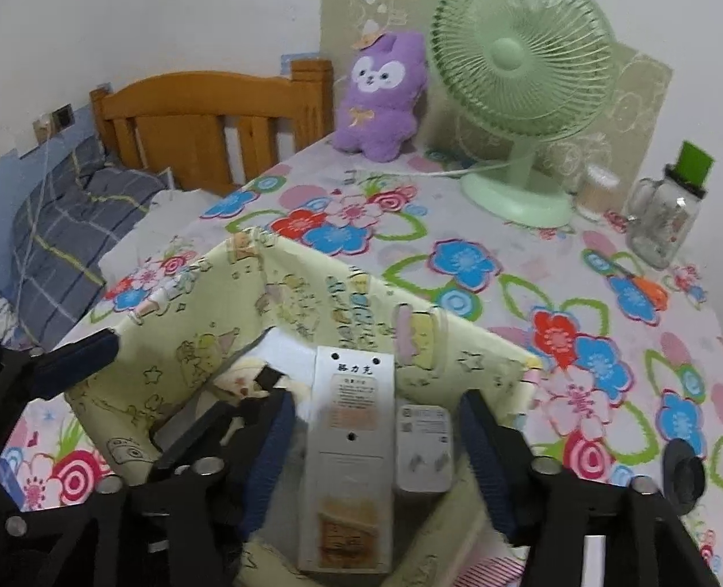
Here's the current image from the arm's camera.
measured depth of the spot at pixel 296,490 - 19.1 cm
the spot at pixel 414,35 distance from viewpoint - 46.0 cm
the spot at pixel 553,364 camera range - 26.9 cm
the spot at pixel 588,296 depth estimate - 33.4 cm
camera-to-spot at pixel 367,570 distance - 12.8 cm
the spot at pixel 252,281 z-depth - 23.9 cm
